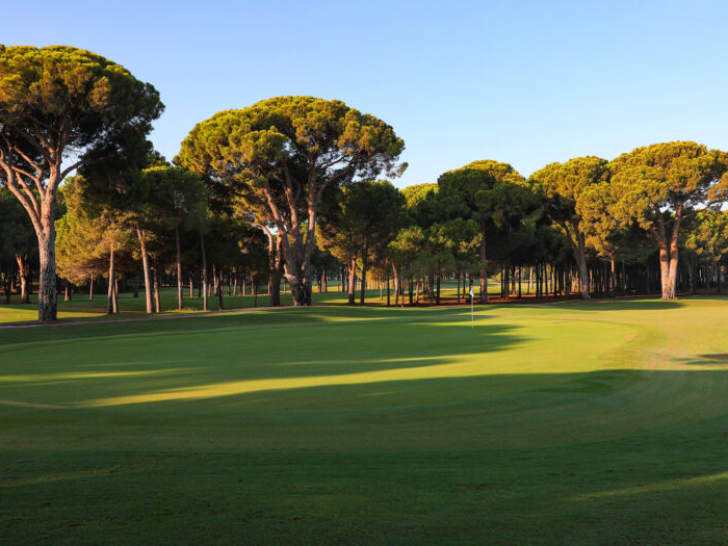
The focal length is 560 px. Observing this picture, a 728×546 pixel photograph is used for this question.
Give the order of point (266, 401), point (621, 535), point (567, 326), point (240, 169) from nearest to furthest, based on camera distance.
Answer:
1. point (621, 535)
2. point (266, 401)
3. point (567, 326)
4. point (240, 169)

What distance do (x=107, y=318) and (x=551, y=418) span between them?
112ft

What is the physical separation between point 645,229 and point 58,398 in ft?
210

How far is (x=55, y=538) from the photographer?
4314 millimetres

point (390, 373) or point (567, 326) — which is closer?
point (390, 373)

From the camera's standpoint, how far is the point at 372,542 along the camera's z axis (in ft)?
13.6

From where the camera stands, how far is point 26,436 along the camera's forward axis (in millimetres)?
7686

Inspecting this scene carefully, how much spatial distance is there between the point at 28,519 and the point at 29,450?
2500 millimetres

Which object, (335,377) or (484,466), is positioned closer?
(484,466)

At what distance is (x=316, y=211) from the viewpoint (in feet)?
162

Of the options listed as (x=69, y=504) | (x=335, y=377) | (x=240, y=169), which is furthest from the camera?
(x=240, y=169)

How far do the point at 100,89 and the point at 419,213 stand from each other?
1402 inches

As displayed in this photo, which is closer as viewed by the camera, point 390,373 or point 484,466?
point 484,466

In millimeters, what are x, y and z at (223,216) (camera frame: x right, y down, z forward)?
(-13203, -5356, 54174)

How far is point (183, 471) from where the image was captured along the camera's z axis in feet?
19.7

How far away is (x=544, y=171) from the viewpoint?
2557 inches

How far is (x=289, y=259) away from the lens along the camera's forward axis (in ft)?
161

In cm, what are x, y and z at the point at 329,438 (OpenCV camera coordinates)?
(-44, 219, 758)

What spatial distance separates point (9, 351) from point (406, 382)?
15.8 metres

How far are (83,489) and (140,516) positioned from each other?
1027mm

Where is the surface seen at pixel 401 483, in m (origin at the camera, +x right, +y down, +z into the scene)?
(0.39, 2.07, 5.59)

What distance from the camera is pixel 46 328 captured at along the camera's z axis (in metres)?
30.2

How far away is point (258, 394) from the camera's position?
11.0 meters
